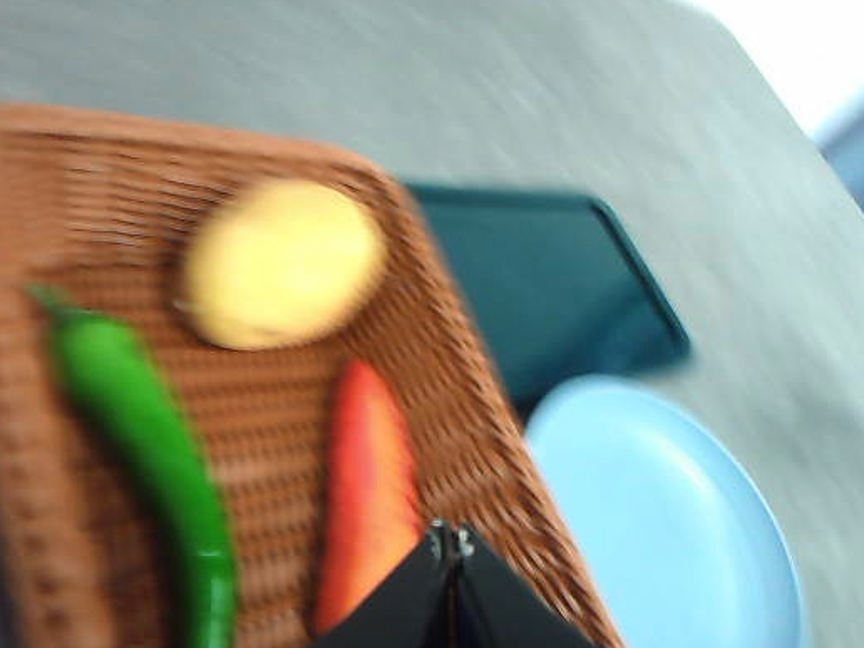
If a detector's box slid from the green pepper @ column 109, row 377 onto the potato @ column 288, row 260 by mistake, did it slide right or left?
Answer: Right.
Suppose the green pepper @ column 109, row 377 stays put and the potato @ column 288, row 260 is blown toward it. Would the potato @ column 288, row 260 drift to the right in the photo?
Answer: No.
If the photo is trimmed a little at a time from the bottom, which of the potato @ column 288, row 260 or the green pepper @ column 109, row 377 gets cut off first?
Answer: The green pepper.
